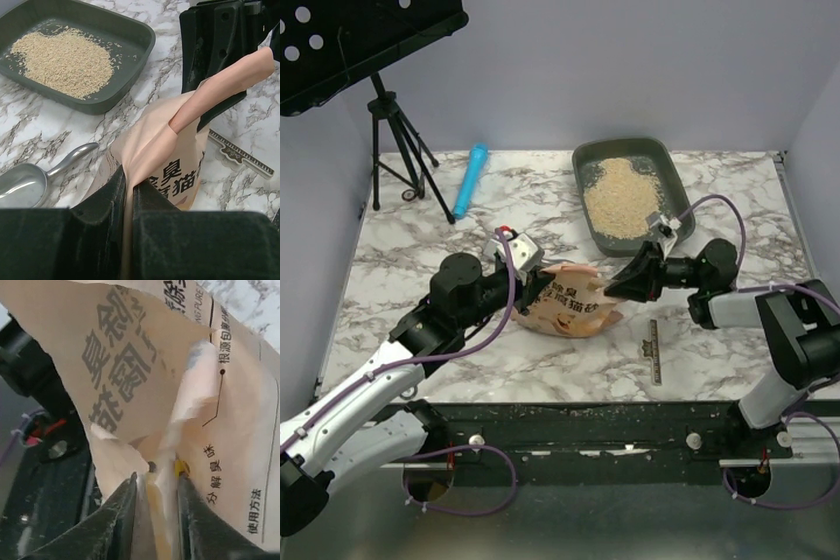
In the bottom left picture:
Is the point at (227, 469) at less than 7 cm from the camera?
No.

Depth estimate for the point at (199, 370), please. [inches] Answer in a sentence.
The point at (199, 370) is at a depth of 5.8 in.

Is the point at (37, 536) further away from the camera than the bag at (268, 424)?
Yes.

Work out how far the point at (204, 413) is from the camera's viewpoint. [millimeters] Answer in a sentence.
Relative to the camera, the point at (204, 413) sits at a depth of 146 mm.

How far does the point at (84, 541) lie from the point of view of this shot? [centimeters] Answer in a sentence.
In camera coordinates, the point at (84, 541) has a depth of 8.7 cm.

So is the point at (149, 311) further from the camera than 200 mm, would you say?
No.

